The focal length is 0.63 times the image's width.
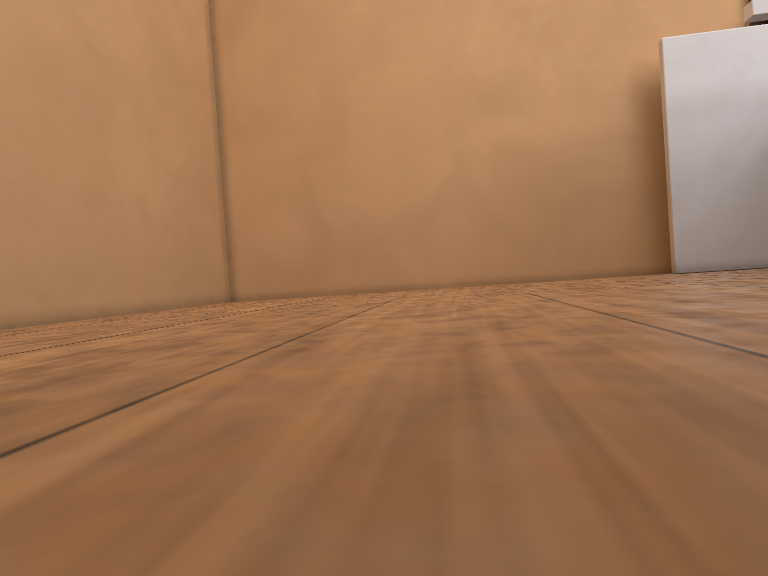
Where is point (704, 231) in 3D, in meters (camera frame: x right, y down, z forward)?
(1.010, -0.178, 1.561)

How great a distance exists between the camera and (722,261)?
5.104 feet

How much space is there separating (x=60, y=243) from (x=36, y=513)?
1202mm

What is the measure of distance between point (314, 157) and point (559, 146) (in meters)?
0.882

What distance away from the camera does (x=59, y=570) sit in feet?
0.283

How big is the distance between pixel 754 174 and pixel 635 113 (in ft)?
1.342

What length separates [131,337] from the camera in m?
0.573

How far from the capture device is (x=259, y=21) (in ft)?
6.148

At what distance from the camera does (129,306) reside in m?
1.330

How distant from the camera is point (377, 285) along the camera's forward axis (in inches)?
72.23

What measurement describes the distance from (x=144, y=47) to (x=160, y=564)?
1.722 metres

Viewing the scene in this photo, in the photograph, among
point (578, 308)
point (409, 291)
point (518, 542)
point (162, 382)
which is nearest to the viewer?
point (518, 542)

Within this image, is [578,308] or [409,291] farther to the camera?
[409,291]

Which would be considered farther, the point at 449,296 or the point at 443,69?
the point at 443,69

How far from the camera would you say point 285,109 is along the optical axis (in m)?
1.868

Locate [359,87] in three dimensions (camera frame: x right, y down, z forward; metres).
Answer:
(-0.090, -0.739, 1.825)

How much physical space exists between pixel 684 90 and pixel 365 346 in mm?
1677

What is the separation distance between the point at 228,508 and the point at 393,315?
53.2 cm

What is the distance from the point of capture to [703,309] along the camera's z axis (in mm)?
447

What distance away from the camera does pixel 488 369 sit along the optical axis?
0.783 feet

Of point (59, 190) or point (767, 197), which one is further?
point (767, 197)

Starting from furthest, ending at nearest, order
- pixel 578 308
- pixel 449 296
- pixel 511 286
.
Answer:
1. pixel 511 286
2. pixel 449 296
3. pixel 578 308

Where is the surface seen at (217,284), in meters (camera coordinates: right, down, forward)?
(-0.613, -0.013, 1.825)
